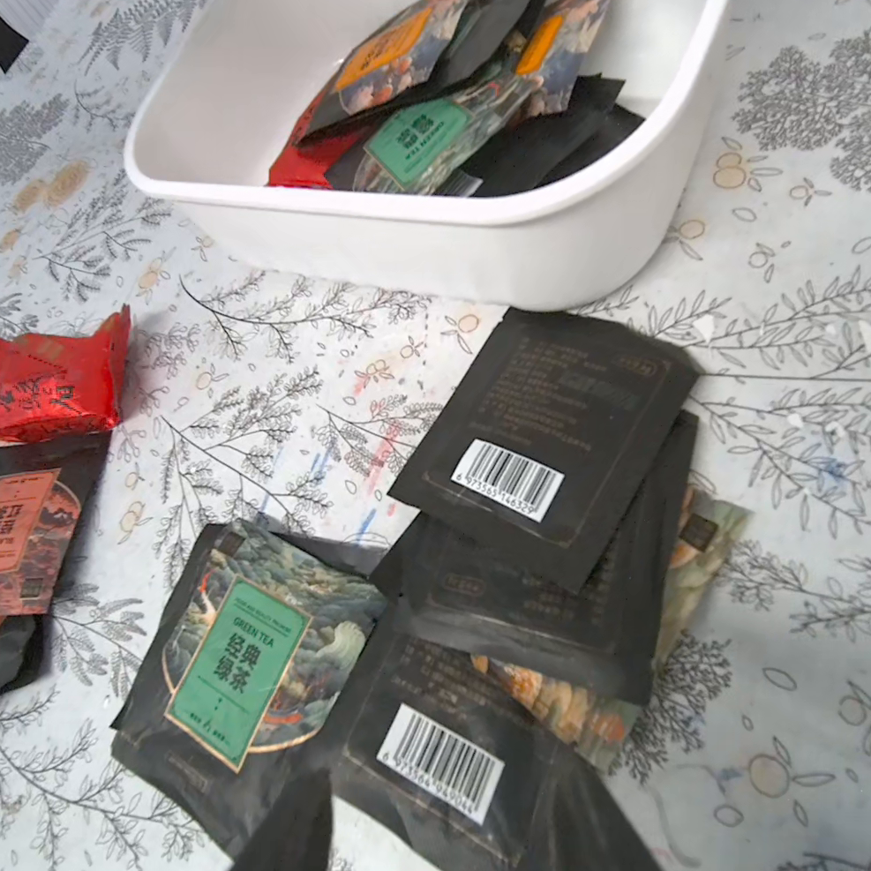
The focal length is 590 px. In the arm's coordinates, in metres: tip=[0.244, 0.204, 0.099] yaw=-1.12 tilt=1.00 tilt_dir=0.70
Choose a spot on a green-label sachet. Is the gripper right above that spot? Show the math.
Green-label sachet: pixel (240, 667)
Spot straight below the gripper: (555, 802)
Gap right in the image ≈ -0.105 m
Gap up in the image ≈ 0.038 m
Image right, in the arm's axes = (cos(yaw), sin(yaw)) = (cos(-1.12), sin(-1.12)) = (0.436, -0.900)
Image up, in the arm's axes = (-sin(yaw), cos(yaw)) = (0.900, 0.436)
Move = gap right * image right + gap up * image up = -0.105 * (0.436, -0.900) + 0.038 * (0.900, 0.436) = (-0.012, 0.111) m
New position = tip + move = (0.244, 0.204) + (-0.012, 0.111) = (0.232, 0.315) m
Distance to move = sqrt((-0.012)^2 + 0.111^2) = 0.112 m
Lined up (within 0.02 m)? 0.112 >= 0.02, so no
